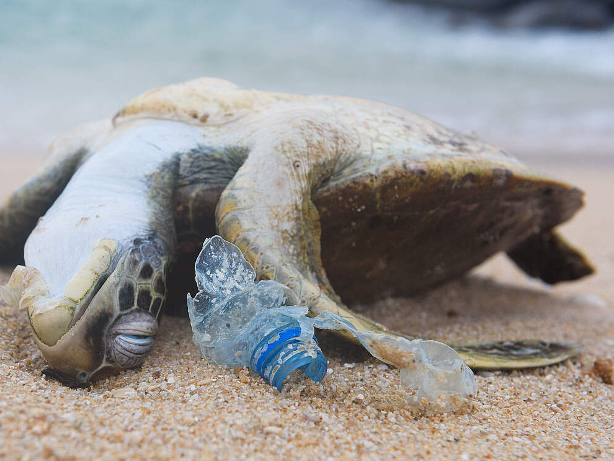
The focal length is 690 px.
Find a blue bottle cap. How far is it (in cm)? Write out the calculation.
Location: (287, 356)
Endpoints: (252, 354), (324, 358)
Apparent size = √((324 − 252)² + (358 − 354)²) = 72 px
Actual size ≈ 3.0 cm
Depth = focal length × actual size / apparent size = 690 × 3.0 / 72 = 28.8 cm
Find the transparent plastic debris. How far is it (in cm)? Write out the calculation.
Location: (291, 332)
Endpoints: (187, 296), (475, 391)
Apparent size = √((475 − 187)² + (391 − 296)²) = 303 px
Actual size ≈ 12.6 cm
Depth = focal length × actual size / apparent size = 690 × 12.6 / 303 = 28.7 cm
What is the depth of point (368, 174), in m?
0.349
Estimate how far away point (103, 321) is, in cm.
29.9
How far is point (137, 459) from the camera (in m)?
0.238
